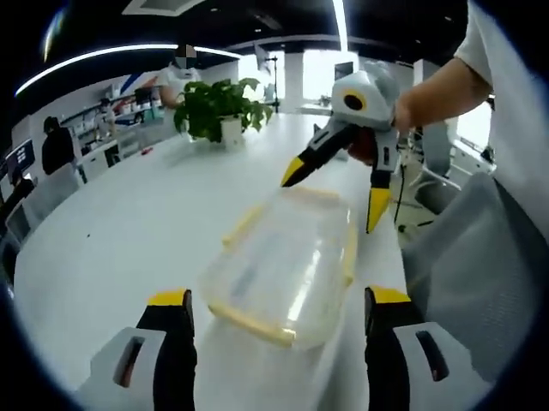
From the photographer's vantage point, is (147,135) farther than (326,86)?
No

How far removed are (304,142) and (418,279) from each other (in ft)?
2.113

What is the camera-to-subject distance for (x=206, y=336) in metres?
0.139

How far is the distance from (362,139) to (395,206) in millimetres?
1720

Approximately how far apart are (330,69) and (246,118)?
5182 mm

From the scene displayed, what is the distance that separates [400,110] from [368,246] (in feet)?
0.683

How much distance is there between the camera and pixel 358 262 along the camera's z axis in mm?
221

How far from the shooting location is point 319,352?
0.423 ft

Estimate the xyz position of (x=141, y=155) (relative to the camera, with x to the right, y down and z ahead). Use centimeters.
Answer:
(-71.8, -26.7, 72.7)

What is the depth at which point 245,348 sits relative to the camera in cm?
13.4

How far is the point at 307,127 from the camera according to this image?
103.6cm

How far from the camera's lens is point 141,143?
6.773 ft

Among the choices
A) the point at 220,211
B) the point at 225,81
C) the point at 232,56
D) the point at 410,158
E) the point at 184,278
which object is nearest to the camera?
the point at 184,278

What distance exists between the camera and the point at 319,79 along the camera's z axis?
4.265 m

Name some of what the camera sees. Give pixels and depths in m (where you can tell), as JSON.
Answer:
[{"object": "white table", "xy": [129, 231], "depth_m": 0.261}, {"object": "clear container", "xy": [283, 270]}]

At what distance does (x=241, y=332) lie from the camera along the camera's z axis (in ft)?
0.486

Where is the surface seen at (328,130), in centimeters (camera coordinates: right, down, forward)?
(6.9, -10.5, 23.1)

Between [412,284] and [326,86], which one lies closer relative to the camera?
[412,284]
